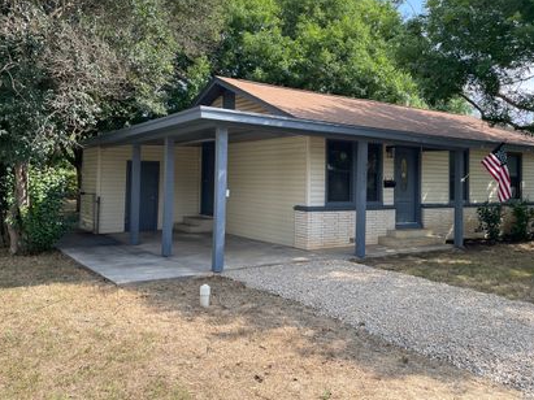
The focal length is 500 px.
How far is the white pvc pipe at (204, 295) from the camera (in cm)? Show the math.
Opposite edges: (204, 283), (204, 307)
Actual size ≈ 30.4 cm
Size in pixels = 307 - 283 = 24 px
Depth = focal length * actual size / size in pixels = 500 * 30.4 / 24 = 633.3 cm
